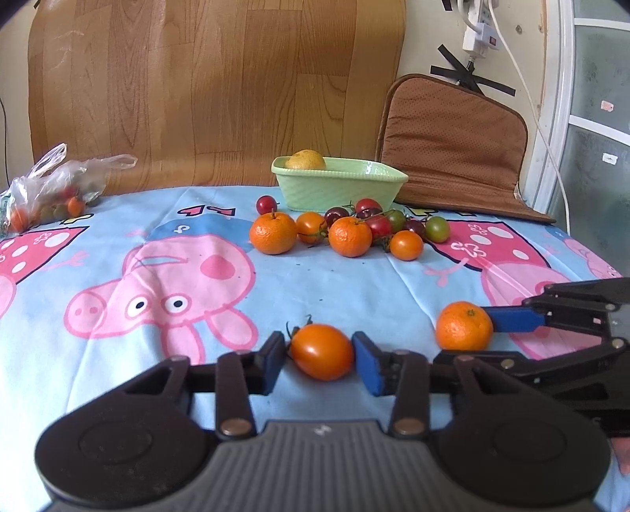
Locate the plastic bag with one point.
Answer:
(51, 189)

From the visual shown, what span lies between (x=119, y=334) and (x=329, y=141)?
18.33 inches

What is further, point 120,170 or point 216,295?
point 120,170

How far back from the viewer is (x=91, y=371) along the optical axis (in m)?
0.13

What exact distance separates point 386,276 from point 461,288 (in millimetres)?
68

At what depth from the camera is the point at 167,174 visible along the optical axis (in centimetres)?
45.6

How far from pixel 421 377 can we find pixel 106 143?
2.021ft

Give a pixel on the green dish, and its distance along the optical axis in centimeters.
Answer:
(339,189), 34.0 centimeters

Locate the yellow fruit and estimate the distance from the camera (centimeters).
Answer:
[306, 158], 40.7 centimeters

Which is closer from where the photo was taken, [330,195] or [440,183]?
[330,195]

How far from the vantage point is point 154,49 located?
1.084 ft

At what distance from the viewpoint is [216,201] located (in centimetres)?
38.2

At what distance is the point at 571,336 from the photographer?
183 mm

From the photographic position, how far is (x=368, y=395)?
0.472 ft

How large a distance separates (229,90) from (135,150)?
0.21 m

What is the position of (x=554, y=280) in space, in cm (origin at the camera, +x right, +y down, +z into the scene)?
(26.5, 1.0, 25.8)

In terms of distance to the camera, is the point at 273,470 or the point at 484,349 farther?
the point at 484,349

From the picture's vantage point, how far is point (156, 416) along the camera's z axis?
55 mm

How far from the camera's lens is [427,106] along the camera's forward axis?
462 millimetres

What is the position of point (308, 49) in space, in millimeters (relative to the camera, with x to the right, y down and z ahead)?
(-24, -365, 379)
